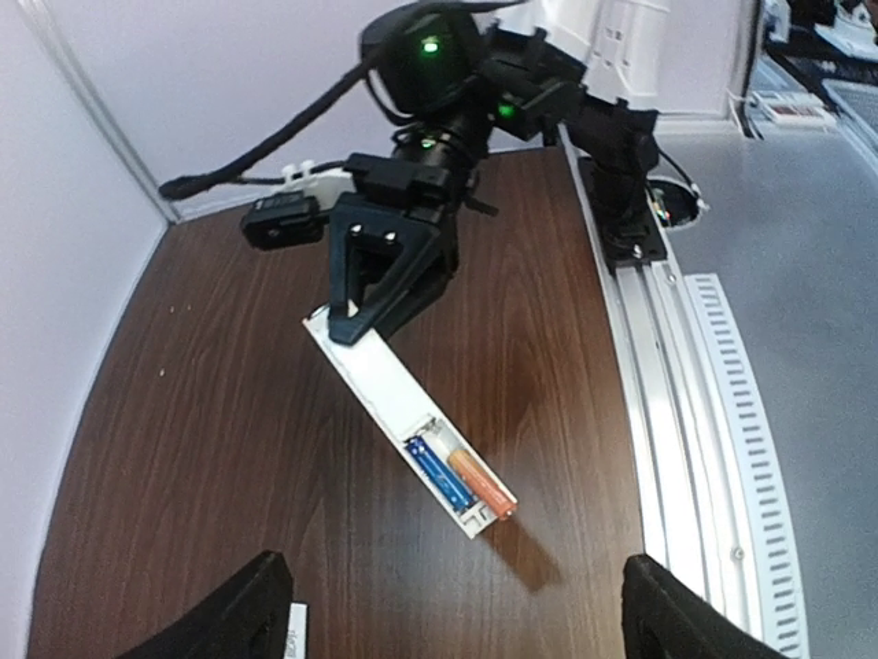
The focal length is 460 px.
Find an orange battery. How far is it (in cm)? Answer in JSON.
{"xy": [464, 466], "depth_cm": 21.9}
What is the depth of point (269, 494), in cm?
39.8
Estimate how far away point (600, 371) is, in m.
0.404
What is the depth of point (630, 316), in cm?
42.8
